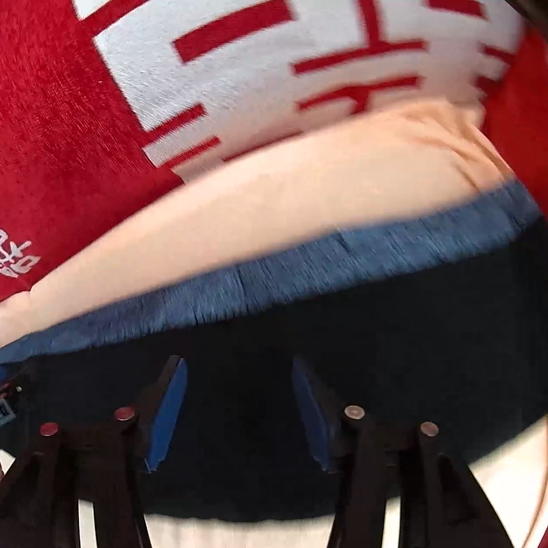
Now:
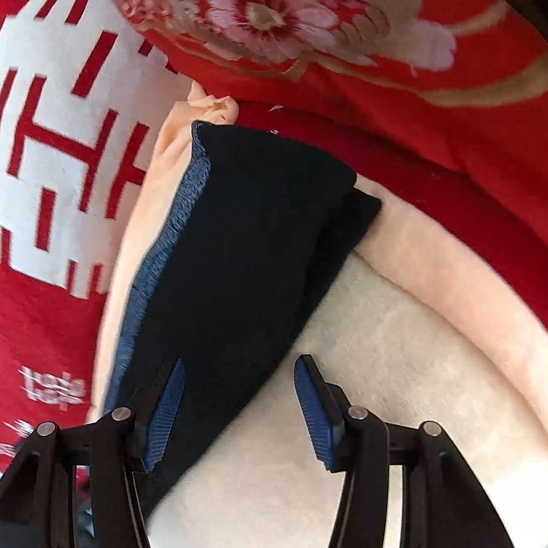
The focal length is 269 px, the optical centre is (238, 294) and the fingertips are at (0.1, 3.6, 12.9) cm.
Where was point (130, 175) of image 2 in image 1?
[361, 97]
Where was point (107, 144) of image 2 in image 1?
[394, 55]
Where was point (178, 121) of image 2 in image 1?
[441, 115]
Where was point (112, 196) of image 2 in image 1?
[331, 93]
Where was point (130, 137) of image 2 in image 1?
[405, 74]
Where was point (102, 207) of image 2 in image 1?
[310, 90]
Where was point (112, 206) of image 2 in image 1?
[316, 101]
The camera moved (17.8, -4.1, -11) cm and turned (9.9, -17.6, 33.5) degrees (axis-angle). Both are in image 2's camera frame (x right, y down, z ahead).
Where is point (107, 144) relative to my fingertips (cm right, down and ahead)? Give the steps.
Match in image 1: (394, 55)
Lens distortion: too large to triangulate
Depth by eye ~ 23.4 cm
Right of the camera ~ -14.3 cm
Down from the camera ~ -16.4 cm
Offset = (right, down, depth) - fingertips = (-14.3, -16.4, 23.4) - (0.1, 3.6, 12.9) = (-14.4, -20.0, 10.5) cm
Between the fingers? no
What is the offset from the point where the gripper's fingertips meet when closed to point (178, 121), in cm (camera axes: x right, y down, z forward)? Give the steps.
Match in image 1: (441, 115)
Lens distortion: too large to triangulate
Depth by eye ~ 24.4 cm
Right of the camera ~ -6.5 cm
Down from the camera ~ -18.9 cm
Offset = (right, down, depth) - fingertips = (-6.5, -18.9, 24.4) - (0.1, 3.6, 12.9) = (-6.6, -22.5, 11.5) cm
Between the fingers? no
